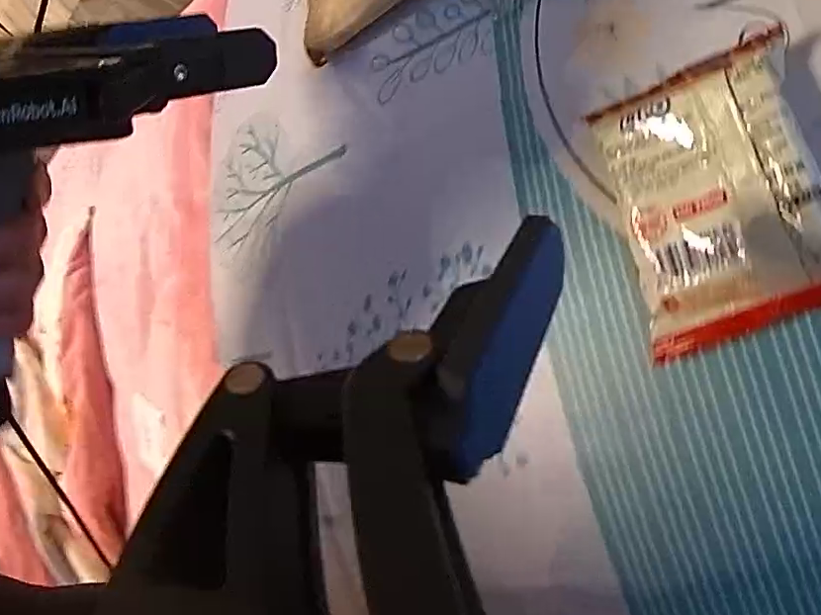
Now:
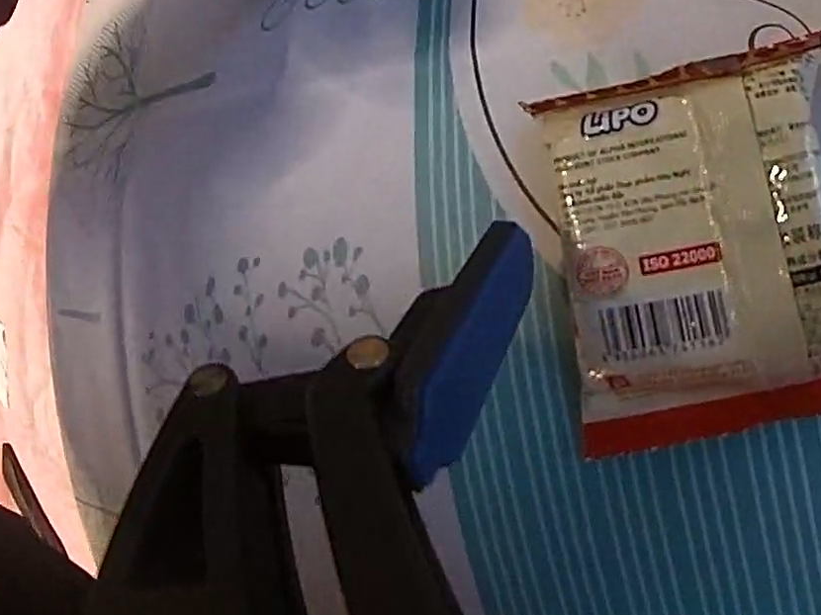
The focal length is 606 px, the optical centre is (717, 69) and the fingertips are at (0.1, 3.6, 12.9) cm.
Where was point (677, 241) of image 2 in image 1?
[696, 193]
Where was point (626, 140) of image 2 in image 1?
[651, 129]
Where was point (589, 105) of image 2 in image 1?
[624, 109]
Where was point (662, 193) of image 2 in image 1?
[681, 162]
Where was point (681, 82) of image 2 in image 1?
[684, 80]
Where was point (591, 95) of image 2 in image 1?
[625, 102]
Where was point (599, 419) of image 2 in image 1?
[663, 333]
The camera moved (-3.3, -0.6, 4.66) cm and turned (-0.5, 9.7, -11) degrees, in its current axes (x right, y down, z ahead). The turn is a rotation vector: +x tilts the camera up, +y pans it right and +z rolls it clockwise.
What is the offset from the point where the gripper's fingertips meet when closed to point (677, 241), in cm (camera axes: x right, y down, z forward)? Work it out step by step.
Same point in image 1: (696, 193)
Lens distortion: small
Corrected for the turn = (696, 193) rotated by (0.5, -9.7, 11) degrees = (569, 174)
Parallax in x = 569 − 677 = -108 px
Pixels from centre = 569 − 717 = -148 px
Depth = (focal length × move right − pixels from centre × move ahead) ÷ parallax = (606 × (-3.3) − (-148) × 4.66) ÷ (-108) = (-1999.8 − (-689.68)) ÷ (-108) = -1310.12 ÷ (-108) = 12.1 cm
Right of the camera = (x − centre x) × depth ÷ focal length = (677 − 717) × 12.1 ÷ 606 = -0.8 cm
Down from the camera = (y − centre y) × depth ÷ focal length = (241 − 69) × 12.1 ÷ 606 = 3.4 cm
From the fingertips = (right, down, depth) − fingertips = (-0.8, 3.4, 12.1) − (0.1, 3.6, 12.9) = (-0.9, -0.2, -0.8) cm
Would the fingertips close on that exact spot? yes
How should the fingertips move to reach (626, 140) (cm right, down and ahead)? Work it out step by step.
Same point in image 1: (651, 129)
Lens distortion: small
Corrected for the turn = (651, 129) rotated by (0.5, -9.7, 11) degrees = (535, 101)
Parallax in x = 535 − 626 = -91 px
Pixels from centre = 535 − 717 = -182 px
Depth = (focal length × move right − pixels from centre × move ahead) ÷ parallax = (606 × (-3.3) − (-182) × 4.66) ÷ (-91) = (-1999.8 − (-848.12)) ÷ (-91) = -1151.68 ÷ (-91) = 12.7 cm
Right of the camera = (x − centre x) × depth ÷ focal length = (626 − 717) × 12.7 ÷ 606 = -1.9 cm
Down from the camera = (y − centre y) × depth ÷ focal length = (140 − 69) × 12.7 ÷ 606 = 1.5 cm
From the fingertips = (right, down, depth) − fingertips = (-1.9, 1.5, 12.7) − (0.1, 3.6, 12.9) = (-2.0, -2.1, -0.2) cm
Would the fingertips close on that exact spot? no
